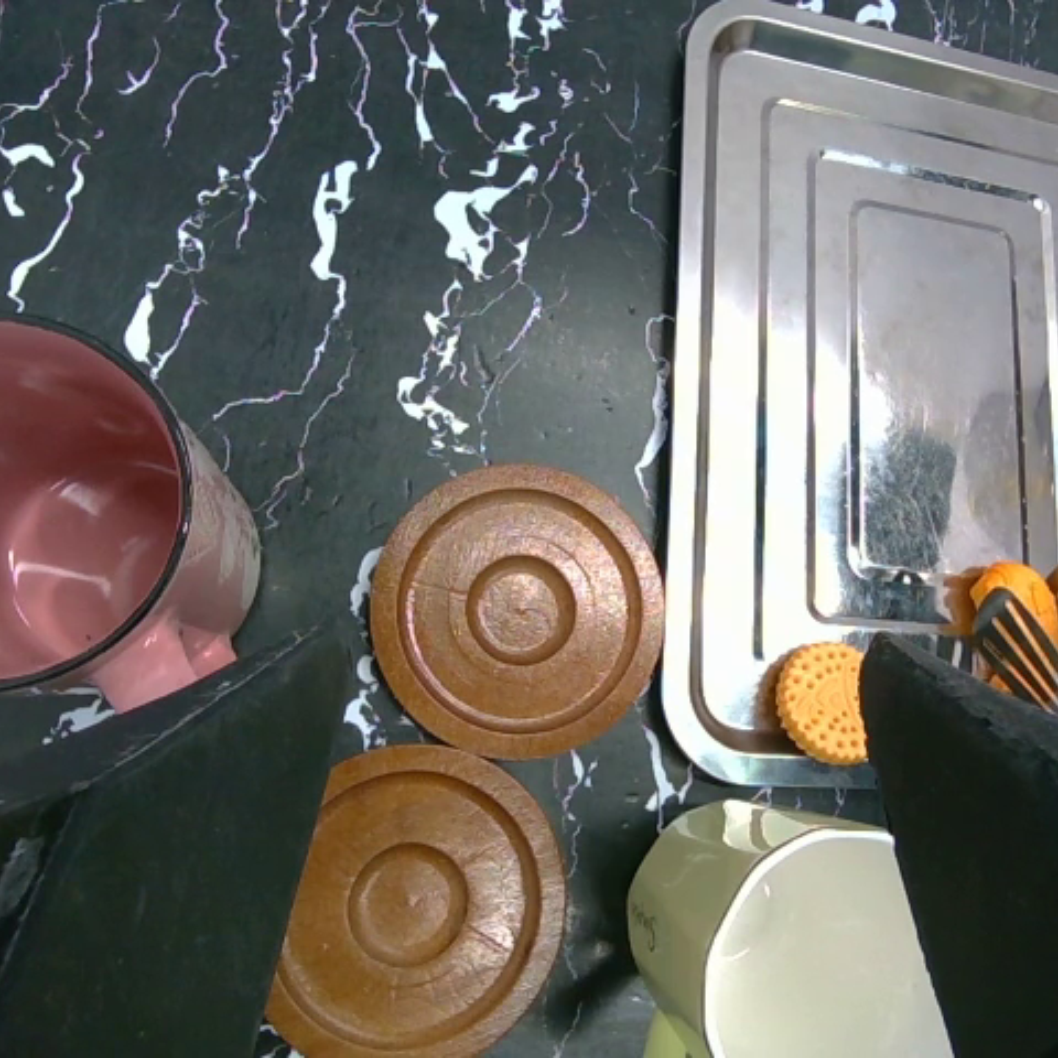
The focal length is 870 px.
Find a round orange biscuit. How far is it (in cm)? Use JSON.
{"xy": [818, 682], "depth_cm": 33.7}
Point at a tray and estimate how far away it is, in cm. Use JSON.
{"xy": [926, 276], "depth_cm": 40.1}
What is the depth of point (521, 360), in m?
0.35
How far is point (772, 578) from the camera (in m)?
0.36
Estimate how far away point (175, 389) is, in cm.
31.3
